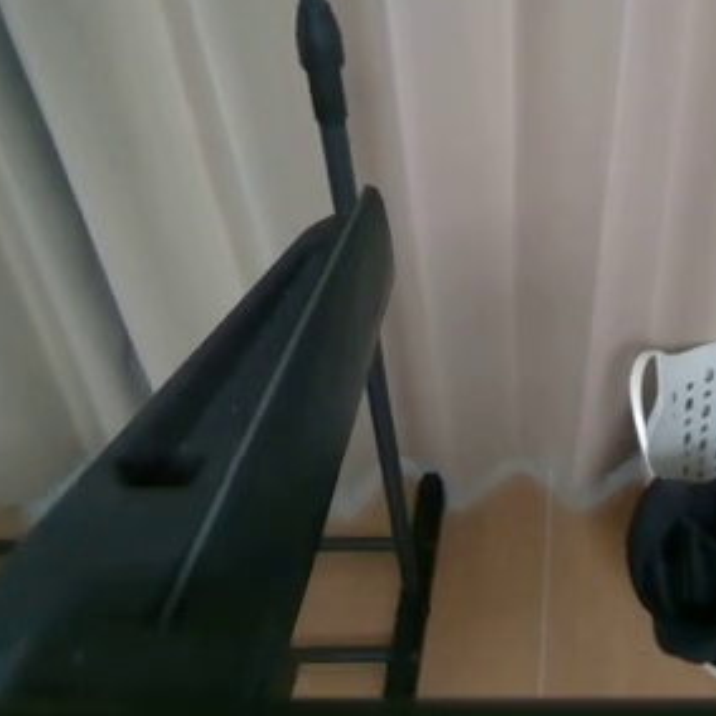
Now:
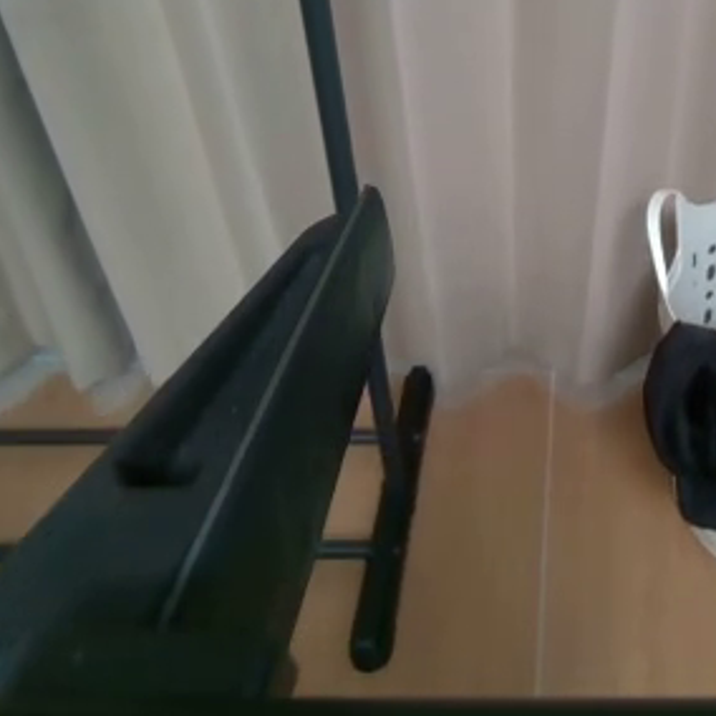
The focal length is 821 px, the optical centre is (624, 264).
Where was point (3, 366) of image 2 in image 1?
[57, 474]
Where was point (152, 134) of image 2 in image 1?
[200, 296]
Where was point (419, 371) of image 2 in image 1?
[431, 478]
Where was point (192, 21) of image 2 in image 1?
[239, 216]
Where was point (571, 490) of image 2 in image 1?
[566, 591]
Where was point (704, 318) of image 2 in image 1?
[684, 442]
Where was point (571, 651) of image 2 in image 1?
out of view
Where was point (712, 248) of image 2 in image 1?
[689, 385]
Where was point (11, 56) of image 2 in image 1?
[81, 240]
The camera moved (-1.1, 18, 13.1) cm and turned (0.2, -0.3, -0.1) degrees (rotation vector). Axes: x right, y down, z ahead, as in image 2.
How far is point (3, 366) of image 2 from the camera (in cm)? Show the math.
In image 1: (57, 474)
Lens distortion: too large to triangulate
Estimated depth ≈ 104.5 cm
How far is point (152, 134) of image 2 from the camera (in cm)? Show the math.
In image 1: (200, 296)
Lens distortion: small
With the camera's turn undone = (200, 296) rotated by (-0.2, 0.3, 0.1) degrees = (205, 298)
Disparity in y = 298 - 134 = 164 px
Pixels from centre = 298 - 264 = 34 px
Depth = (focal length * move down - pixels from centre * move ahead) / disparity = (821 * 18 - 34 * 13.1) / 164 = (14778 - 445.4) / 164 = 14332.6 / 164 = 87.4 cm
